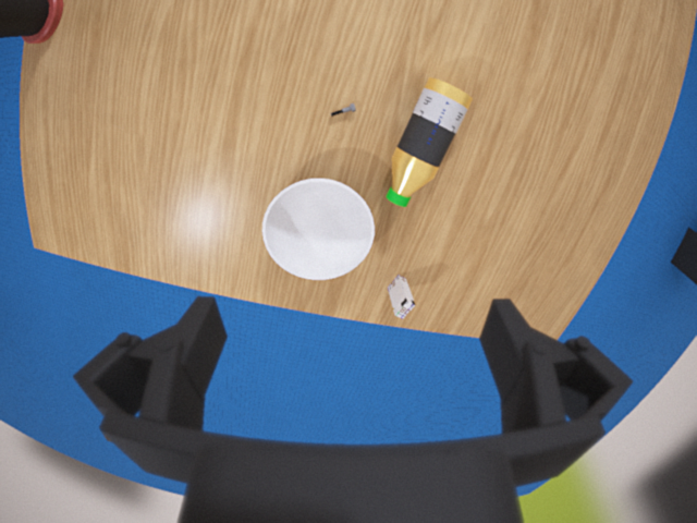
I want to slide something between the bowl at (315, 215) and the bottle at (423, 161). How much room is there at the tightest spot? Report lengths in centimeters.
Roughly 2.8 cm.
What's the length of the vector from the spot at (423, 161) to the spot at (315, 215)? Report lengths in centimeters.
Roughly 16.5 cm.
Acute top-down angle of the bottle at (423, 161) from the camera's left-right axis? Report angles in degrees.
Roughly 68 deg.
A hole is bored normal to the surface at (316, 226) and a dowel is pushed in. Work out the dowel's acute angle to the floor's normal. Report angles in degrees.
Roughly 0 deg.
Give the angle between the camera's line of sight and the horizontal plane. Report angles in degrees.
Roughly 58 deg.
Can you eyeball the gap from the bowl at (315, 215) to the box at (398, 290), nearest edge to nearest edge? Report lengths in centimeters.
Roughly 8.5 cm.
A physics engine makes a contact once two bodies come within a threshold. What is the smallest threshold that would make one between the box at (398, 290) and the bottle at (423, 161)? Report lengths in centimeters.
Roughly 12.7 cm.
